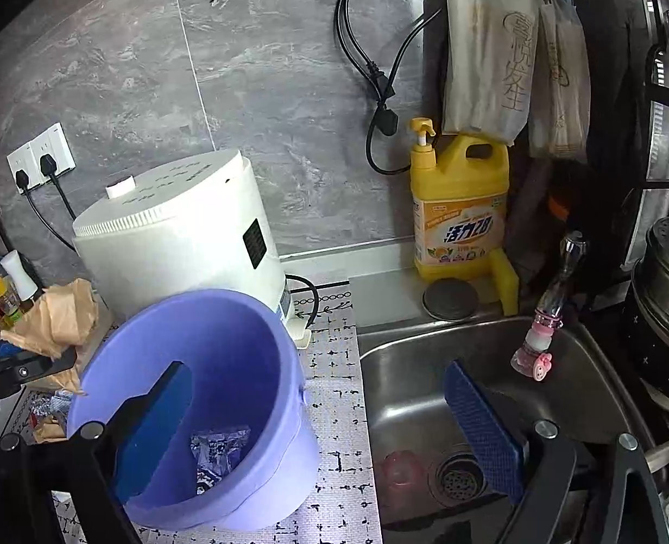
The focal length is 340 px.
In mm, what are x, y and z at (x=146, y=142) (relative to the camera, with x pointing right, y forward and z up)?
(-283, 421, 197)

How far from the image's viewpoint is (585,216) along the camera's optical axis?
14.96 inches

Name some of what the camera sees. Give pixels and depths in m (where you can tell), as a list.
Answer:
- paper (57,314)
- yellow detergent bottle (459,210): 0.423 m
- steel sink (423,402): 0.478 m

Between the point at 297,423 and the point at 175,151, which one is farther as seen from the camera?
the point at 175,151

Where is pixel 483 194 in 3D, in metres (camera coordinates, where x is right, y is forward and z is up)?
(0.202, 0.412, 0.103)

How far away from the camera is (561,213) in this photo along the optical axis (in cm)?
42.1

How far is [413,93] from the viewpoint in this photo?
15.95 inches

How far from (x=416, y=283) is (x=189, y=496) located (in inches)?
16.78

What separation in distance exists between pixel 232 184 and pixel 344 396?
0.868 ft

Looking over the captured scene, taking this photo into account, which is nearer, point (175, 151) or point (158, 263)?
point (158, 263)

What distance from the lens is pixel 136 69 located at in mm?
354

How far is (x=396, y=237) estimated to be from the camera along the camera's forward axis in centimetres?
53.8

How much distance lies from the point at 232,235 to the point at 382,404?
318 mm

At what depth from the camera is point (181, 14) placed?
319mm

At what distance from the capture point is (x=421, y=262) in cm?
48.3

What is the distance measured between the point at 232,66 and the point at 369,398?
19.43 inches

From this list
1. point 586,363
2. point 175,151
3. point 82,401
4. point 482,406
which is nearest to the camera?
point 482,406

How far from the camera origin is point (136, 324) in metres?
0.26
